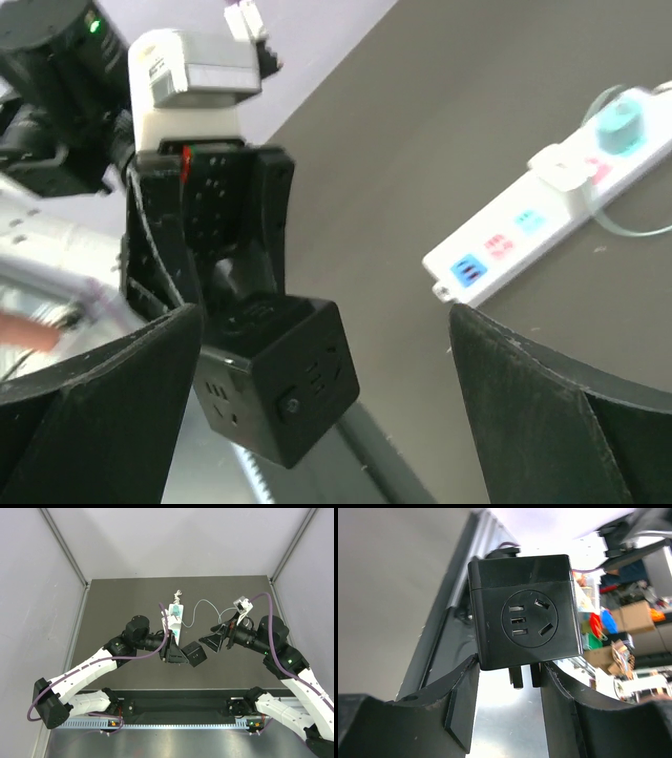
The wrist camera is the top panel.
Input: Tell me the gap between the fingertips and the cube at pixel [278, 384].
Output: ~4.8 cm
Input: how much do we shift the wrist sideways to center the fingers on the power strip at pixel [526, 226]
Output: 21.1 cm right
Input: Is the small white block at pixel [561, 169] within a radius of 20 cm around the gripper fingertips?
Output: no
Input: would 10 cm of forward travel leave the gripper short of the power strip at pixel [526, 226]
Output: yes
